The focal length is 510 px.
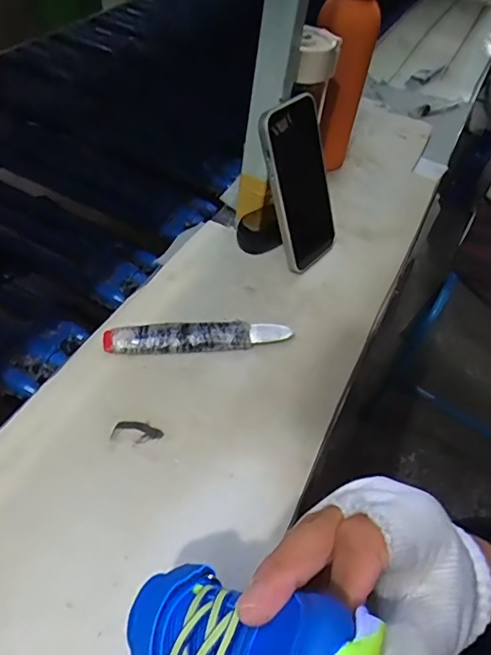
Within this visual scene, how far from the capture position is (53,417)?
397 millimetres

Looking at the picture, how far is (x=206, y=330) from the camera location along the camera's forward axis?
1.465ft

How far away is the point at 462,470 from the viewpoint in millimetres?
1232

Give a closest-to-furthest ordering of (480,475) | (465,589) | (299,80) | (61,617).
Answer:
1. (465,589)
2. (61,617)
3. (299,80)
4. (480,475)

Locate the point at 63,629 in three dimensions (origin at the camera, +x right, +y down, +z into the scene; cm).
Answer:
(-10.9, 18.0, 30.2)

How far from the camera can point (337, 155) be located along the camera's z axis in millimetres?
647

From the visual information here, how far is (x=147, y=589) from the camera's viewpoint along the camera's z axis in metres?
0.25

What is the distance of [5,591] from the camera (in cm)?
30.9

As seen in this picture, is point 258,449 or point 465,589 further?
point 258,449

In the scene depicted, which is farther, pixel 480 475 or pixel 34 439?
pixel 480 475

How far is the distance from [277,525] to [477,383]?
1538 millimetres

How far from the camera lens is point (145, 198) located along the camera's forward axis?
671mm

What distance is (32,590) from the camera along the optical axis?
0.31 m

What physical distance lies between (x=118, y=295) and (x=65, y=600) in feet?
1.11

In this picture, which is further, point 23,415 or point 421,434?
point 421,434

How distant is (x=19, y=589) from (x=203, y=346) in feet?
0.72

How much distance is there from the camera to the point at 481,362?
171.4cm

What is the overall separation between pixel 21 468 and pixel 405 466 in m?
1.06

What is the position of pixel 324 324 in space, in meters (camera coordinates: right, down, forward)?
(0.076, -0.003, 0.487)

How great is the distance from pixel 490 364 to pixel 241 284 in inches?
57.53

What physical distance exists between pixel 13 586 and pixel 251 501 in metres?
0.16

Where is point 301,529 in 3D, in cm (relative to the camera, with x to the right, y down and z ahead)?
(2.6, 9.3, 23.3)

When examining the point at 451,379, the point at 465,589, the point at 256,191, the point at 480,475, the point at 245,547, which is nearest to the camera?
the point at 465,589
